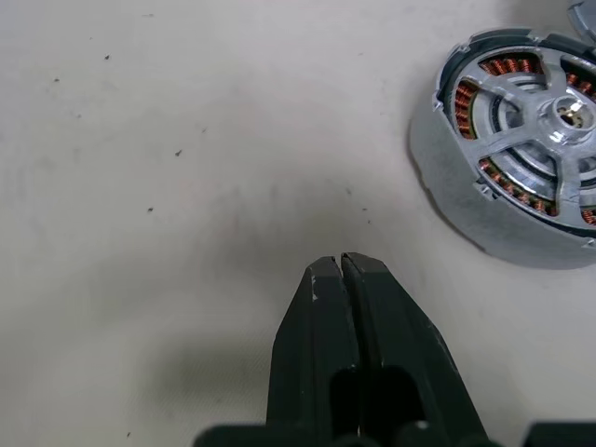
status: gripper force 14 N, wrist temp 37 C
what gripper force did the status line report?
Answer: 14 N
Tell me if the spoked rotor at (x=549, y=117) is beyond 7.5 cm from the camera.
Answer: yes
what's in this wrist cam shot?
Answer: A dark gripper points across a pale, speckled surface, with a round silver motor showing copper windings at the upper right and part of another grey object in the top corner.
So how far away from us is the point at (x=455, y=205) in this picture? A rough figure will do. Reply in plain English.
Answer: The camera is 12 cm from the point at (x=455, y=205).
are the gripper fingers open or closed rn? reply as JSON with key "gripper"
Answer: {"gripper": "closed"}
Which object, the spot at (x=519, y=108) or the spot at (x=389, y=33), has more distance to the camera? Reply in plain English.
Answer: Probably the spot at (x=389, y=33).
